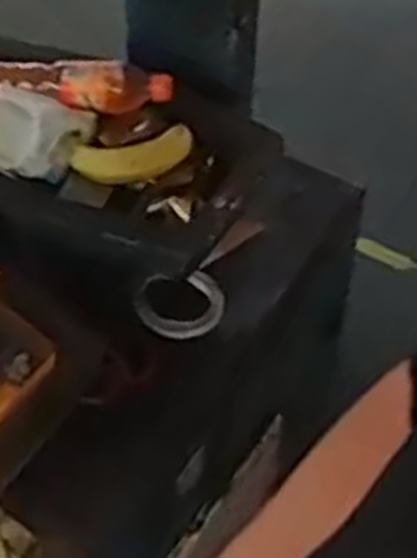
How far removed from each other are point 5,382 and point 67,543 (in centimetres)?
18.7

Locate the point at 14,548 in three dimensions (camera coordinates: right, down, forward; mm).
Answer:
(-177, 242, 929)

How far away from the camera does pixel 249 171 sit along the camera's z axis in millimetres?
1084

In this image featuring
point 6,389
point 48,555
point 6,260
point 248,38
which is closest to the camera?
point 6,389

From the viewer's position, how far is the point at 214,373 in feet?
3.681

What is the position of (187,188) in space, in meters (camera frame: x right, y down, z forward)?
(-0.023, -0.097, 1.065)

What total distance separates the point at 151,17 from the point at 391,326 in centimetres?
45.6

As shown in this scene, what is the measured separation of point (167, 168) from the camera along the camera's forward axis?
105.9 cm

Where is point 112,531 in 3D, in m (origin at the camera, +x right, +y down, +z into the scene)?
(-0.091, 0.233, 0.961)

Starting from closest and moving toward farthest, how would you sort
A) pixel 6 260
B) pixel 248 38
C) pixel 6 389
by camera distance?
pixel 6 389 → pixel 6 260 → pixel 248 38

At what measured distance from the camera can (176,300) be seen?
1.100 m

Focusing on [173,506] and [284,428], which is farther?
[284,428]

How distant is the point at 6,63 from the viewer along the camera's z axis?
116.4cm

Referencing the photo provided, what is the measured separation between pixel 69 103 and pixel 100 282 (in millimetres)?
211

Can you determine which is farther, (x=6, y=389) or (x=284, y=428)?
(x=284, y=428)

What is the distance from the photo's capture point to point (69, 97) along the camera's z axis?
1104 mm

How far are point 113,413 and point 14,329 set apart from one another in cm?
24.0

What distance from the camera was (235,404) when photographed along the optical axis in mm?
1161

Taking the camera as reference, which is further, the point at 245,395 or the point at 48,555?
the point at 245,395

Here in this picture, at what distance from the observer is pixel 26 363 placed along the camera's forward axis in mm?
850

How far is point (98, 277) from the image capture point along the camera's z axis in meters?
1.054

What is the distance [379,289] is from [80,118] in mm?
398

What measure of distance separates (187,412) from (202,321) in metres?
0.104
